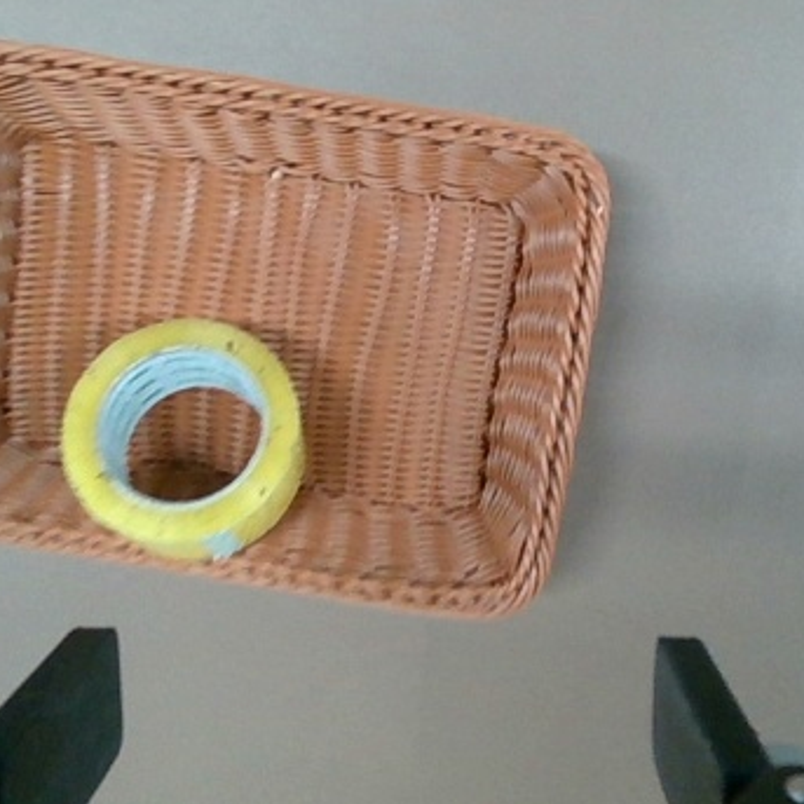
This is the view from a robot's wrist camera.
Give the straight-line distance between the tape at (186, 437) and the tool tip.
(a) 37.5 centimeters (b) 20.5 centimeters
(a)
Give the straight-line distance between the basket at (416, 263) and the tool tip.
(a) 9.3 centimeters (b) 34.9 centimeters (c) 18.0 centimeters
(b)
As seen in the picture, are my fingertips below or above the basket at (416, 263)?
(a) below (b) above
(a)
